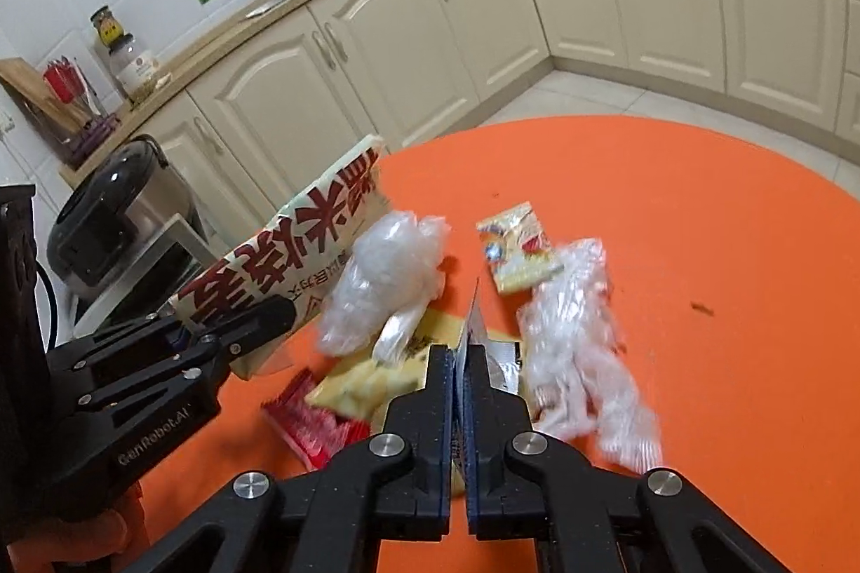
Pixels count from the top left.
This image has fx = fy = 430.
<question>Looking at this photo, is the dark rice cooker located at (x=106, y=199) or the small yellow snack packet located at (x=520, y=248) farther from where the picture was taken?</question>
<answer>dark rice cooker</answer>
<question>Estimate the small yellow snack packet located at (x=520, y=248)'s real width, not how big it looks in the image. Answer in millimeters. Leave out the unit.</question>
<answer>33</answer>
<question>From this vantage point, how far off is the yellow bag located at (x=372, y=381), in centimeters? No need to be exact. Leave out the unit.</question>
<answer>18</answer>
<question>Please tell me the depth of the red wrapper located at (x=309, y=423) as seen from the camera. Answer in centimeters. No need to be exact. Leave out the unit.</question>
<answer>19</answer>
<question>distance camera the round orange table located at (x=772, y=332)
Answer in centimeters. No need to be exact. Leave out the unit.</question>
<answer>15</answer>
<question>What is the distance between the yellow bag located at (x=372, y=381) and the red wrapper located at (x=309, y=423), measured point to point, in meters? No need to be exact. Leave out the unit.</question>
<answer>0.04</answer>
